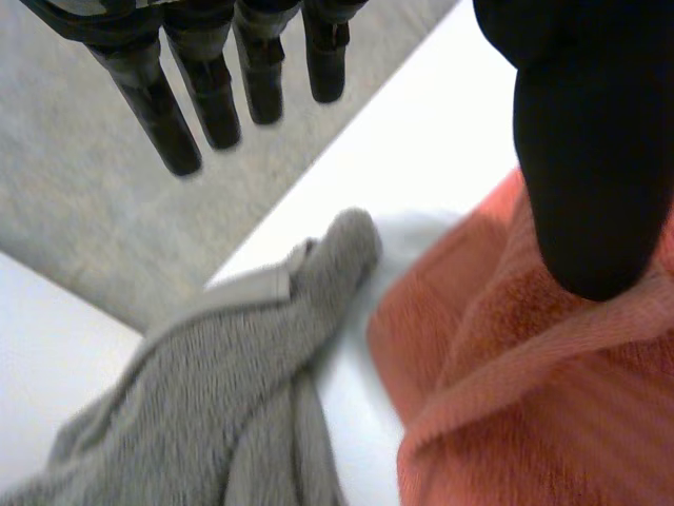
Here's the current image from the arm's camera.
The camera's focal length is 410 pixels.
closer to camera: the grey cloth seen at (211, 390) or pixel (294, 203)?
the grey cloth seen at (211, 390)
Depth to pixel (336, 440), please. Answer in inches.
7.1in
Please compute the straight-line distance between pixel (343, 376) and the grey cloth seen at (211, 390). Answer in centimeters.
6.3cm
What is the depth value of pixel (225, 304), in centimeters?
21.7cm
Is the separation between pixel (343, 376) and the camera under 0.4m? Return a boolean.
true
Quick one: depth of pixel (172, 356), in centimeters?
20.5cm
